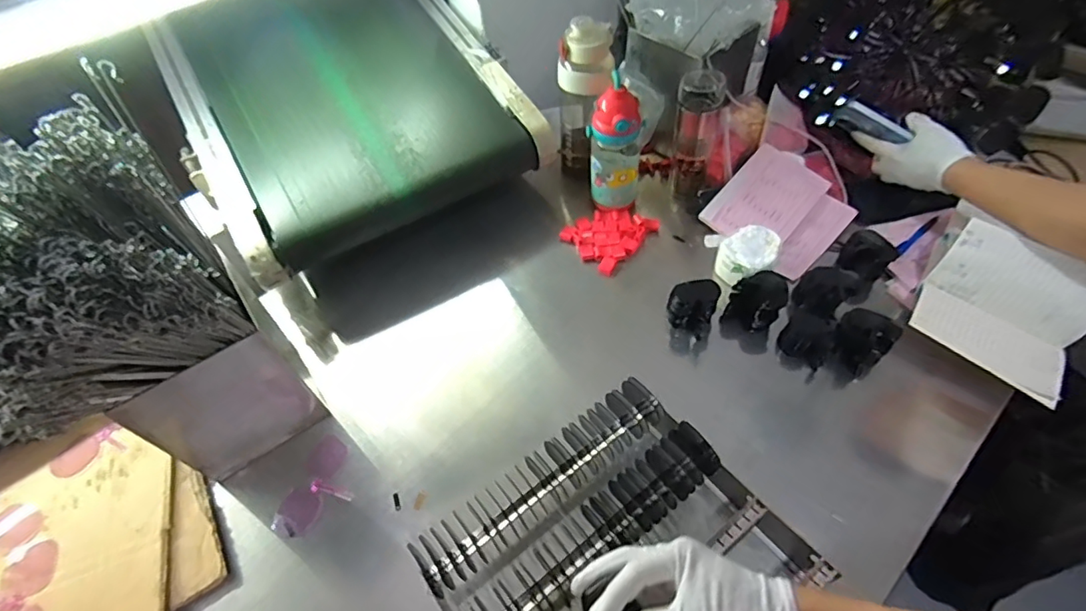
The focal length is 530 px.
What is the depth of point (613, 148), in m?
0.793
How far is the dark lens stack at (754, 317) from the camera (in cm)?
75.3
